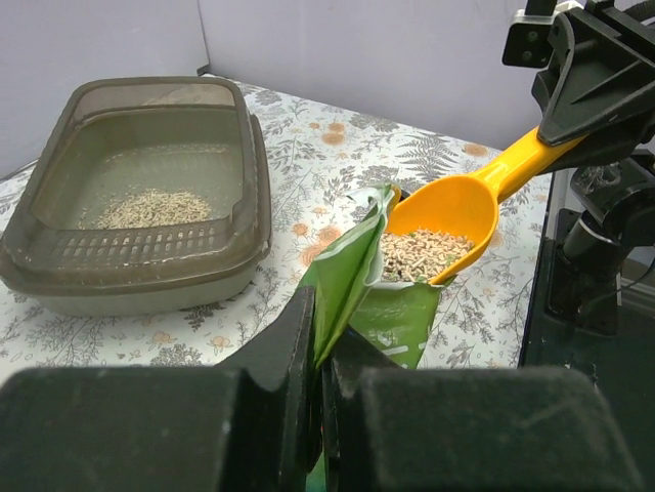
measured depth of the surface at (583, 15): 288 mm
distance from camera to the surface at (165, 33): 776 mm
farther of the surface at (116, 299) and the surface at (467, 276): The surface at (467, 276)
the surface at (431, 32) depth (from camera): 655 mm
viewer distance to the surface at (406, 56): 697 mm
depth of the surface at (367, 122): 724 mm
